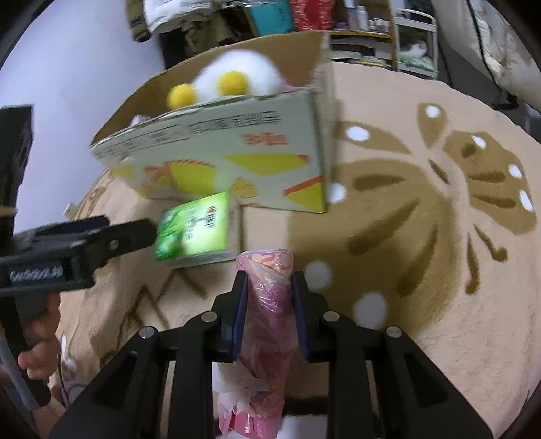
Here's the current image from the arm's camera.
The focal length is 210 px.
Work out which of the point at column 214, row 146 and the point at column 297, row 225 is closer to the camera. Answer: The closer one is the point at column 214, row 146.
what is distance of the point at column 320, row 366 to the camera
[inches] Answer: Approximately 4.6 inches.
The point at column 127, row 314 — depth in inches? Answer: Depth: 6.7 inches.
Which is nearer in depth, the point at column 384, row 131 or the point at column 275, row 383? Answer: The point at column 275, row 383 is closer.
